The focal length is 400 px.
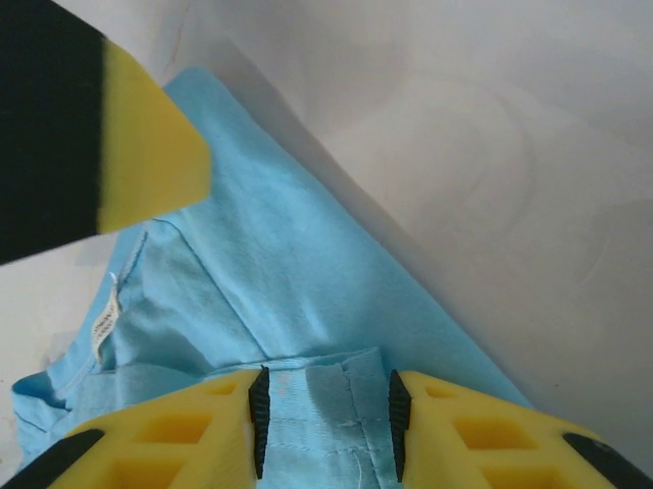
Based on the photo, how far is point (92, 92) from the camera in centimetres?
6.9

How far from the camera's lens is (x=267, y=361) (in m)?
0.120

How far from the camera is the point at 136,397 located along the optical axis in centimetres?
14.4

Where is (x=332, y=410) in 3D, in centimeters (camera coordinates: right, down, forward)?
(0.2, 4.3, 10.3)

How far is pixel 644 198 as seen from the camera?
0.073 meters

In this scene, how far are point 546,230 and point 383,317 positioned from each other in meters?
0.042

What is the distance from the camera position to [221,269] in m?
0.127

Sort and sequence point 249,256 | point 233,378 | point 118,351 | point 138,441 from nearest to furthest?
point 138,441 < point 233,378 < point 249,256 < point 118,351

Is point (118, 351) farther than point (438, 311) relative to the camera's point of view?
Yes

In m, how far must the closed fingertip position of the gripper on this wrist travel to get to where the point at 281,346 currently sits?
0.027

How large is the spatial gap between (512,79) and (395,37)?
3.4 centimetres

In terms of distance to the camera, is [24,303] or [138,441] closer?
[138,441]

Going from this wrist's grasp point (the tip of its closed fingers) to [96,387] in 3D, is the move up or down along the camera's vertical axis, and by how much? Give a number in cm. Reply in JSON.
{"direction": "down", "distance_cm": 2.9}

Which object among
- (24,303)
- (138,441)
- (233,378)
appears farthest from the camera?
(24,303)

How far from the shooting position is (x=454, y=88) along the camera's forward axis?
0.310 ft

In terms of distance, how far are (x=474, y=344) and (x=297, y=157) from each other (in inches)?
2.91

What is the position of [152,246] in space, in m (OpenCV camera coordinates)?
(-0.066, 0.001, 0.154)

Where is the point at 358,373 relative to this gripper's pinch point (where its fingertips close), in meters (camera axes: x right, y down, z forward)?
(0.007, -0.001, 0.007)

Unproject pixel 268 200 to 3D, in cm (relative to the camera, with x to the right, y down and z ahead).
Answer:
(-1.6, -1.3, 11.8)

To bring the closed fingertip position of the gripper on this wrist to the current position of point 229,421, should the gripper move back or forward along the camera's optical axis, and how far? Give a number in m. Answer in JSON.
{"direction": "back", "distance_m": 0.028}

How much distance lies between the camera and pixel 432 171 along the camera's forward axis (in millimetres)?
98

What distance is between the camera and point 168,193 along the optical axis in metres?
0.088

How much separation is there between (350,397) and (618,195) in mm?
74

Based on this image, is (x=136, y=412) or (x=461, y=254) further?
(x=461, y=254)

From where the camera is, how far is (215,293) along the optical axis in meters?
0.132

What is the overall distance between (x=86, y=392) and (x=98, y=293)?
4.6 centimetres
